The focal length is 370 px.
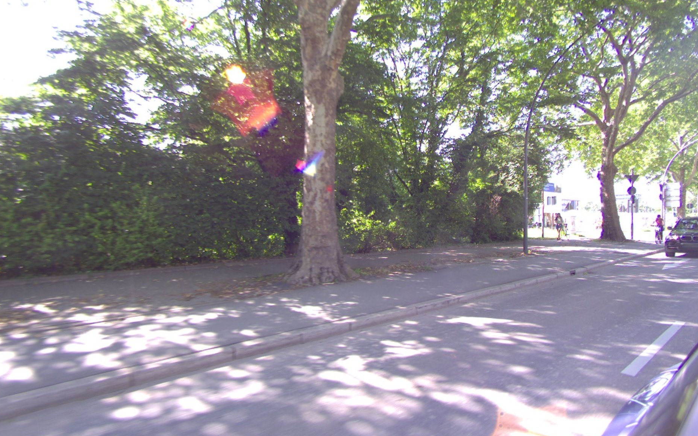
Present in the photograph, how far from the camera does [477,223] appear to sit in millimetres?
21215

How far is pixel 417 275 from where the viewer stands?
8962mm

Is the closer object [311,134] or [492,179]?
[311,134]

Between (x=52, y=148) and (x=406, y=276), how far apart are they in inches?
332

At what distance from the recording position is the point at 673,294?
776 centimetres

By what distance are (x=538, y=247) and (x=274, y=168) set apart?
12.8 metres

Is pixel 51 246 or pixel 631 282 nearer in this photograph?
pixel 51 246

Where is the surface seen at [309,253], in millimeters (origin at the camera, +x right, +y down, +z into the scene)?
(-827, 716, 7771)

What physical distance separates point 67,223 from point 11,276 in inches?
68.0

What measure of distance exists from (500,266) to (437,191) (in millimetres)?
7151

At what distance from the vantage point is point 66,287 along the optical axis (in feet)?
22.8

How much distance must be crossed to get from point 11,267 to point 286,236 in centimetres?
669

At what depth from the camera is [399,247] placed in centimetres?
1576

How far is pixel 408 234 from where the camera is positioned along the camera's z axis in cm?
1574

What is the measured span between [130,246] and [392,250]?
896 cm

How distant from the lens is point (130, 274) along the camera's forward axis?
8570mm

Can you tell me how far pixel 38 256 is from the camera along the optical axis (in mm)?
7650

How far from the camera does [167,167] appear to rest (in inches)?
361

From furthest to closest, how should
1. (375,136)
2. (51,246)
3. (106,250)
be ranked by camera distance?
(375,136), (106,250), (51,246)

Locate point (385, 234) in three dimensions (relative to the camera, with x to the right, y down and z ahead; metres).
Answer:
(1.44, 0.64, 15.00)

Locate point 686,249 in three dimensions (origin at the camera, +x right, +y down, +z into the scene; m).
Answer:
(14.02, 1.27, 15.83)

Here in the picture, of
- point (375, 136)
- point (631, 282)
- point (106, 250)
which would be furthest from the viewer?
point (375, 136)

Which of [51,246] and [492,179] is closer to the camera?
[51,246]
